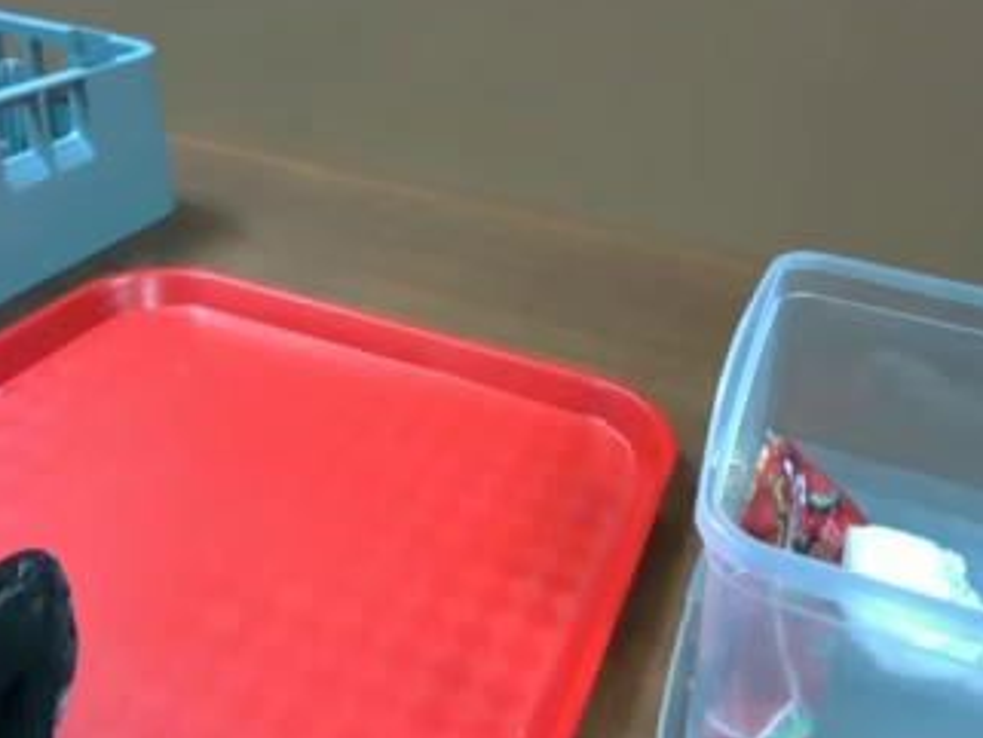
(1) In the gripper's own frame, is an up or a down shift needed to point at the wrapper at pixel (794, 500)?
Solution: down
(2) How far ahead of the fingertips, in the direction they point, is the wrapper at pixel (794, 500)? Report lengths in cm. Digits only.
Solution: 22.6
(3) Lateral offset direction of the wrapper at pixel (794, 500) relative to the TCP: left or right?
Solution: right
